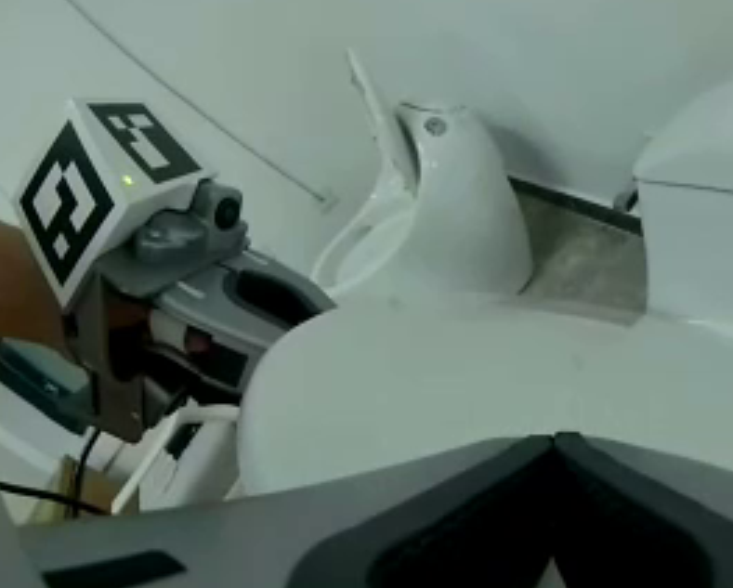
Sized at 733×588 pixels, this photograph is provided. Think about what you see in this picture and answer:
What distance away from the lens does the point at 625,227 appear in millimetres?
1034

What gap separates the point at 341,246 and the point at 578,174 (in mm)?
748

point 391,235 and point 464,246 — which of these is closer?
point 464,246

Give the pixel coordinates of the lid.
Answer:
(500, 374)

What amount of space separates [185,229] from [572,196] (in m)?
1.224

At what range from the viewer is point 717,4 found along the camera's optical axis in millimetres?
335

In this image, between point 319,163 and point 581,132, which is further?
point 319,163

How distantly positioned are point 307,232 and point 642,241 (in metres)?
1.316

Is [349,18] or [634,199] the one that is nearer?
[634,199]

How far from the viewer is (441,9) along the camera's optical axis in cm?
97.6

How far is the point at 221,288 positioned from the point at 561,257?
1181 mm

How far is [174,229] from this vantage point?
219 millimetres

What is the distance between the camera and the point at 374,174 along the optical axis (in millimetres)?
1786

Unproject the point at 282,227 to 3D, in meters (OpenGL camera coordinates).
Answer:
(-0.344, 0.264, -1.813)

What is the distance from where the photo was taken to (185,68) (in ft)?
4.856

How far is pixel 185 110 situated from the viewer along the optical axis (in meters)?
1.544

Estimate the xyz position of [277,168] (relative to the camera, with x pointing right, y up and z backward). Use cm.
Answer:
(-36.2, 47.1, -169.7)

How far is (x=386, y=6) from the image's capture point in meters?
1.237
